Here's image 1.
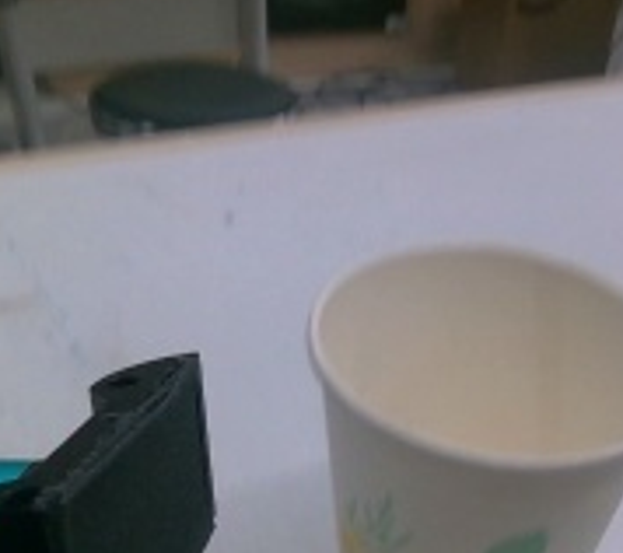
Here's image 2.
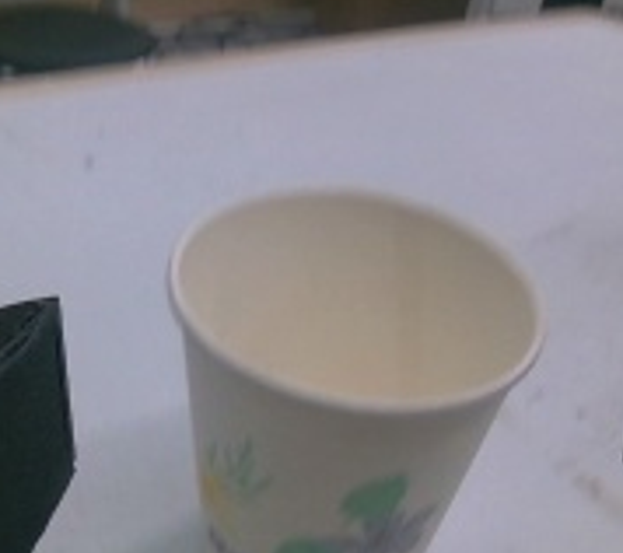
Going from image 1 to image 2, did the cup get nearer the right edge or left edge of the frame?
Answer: left edge
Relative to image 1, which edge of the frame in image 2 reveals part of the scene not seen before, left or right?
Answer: right
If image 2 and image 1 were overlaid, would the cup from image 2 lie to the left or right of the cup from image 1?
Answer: left
